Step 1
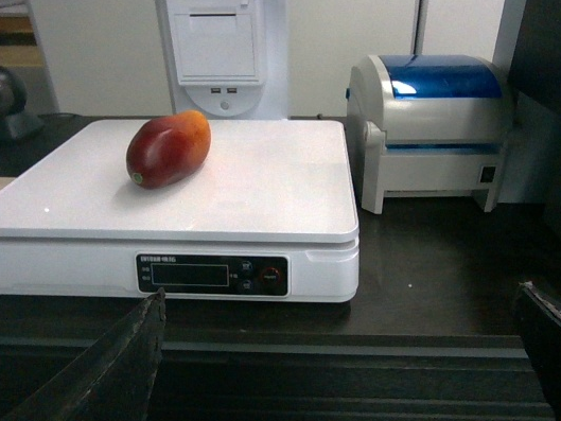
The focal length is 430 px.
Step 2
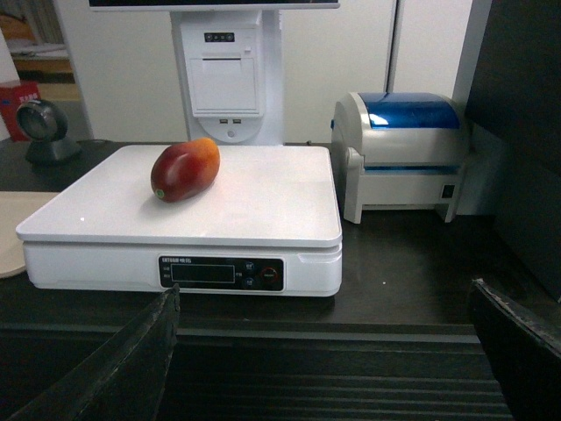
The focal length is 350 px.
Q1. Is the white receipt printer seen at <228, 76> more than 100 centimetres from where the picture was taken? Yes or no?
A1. no

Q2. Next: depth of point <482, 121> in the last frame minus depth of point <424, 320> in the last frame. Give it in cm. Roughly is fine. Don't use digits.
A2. seven centimetres

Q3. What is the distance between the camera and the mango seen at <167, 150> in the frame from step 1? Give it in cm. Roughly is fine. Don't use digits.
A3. forty-one centimetres

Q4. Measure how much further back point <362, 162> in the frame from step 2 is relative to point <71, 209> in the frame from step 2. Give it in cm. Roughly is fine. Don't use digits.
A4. eight centimetres

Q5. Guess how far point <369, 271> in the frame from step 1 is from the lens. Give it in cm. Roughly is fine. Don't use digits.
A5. forty-five centimetres

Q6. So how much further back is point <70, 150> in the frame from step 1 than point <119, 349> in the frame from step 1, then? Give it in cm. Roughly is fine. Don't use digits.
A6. forty-four centimetres

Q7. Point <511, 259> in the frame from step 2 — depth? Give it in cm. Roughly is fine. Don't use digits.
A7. forty-seven centimetres

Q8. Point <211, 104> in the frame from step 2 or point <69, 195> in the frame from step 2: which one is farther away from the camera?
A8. point <211, 104> in the frame from step 2

